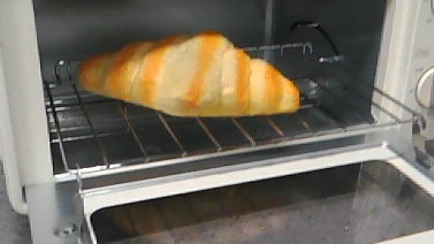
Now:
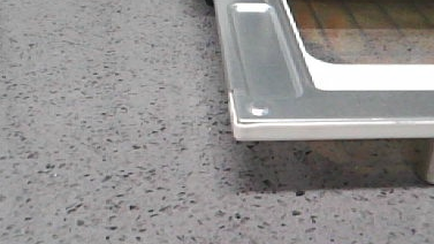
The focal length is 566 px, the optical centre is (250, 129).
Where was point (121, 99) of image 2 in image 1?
out of view
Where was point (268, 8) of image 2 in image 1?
out of view
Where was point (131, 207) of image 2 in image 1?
out of view
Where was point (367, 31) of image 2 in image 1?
[174, 231]
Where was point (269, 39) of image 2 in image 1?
out of view
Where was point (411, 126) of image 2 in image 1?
out of view
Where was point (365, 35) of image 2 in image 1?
[173, 235]
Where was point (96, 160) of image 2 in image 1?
out of view
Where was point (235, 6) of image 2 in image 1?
out of view
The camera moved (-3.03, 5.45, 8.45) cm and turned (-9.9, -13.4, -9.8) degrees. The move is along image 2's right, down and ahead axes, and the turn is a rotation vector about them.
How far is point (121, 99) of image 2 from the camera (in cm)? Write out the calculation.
Same point in image 1: out of view, so can't triangulate
Depth ≈ 24.9 cm
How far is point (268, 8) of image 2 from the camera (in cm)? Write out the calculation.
Same point in image 1: out of view, so can't triangulate
Depth ≈ 24.6 cm
